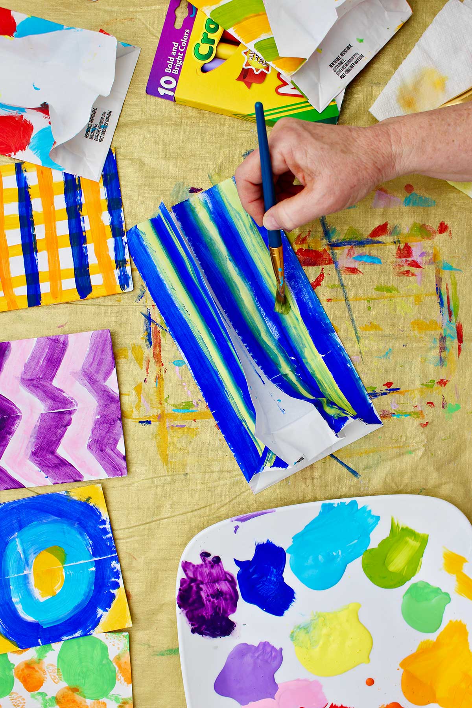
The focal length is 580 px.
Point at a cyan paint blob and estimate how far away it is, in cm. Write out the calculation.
Position in the image: (331, 544)
Endpoints: (299, 579), (365, 506)
Size in the image = √((365 − 299)² + (579 − 506)²) = 98 px
True size ≈ 8.6 cm
Distance = focal length × true size / size in the image = 580 × 8.6 / 98 = 50.9 cm
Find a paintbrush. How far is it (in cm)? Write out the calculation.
Position in the image: (270, 203)
Endpoints: (259, 101), (284, 314)
Size in the image = √((284 − 259)² + (314 − 101)²) = 214 px
True size ≈ 17.5 cm
Distance = focal length × true size / size in the image = 580 × 17.5 / 214 = 47.4 cm
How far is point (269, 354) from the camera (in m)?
0.517
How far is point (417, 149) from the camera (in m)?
0.469
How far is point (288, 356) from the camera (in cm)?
51.8
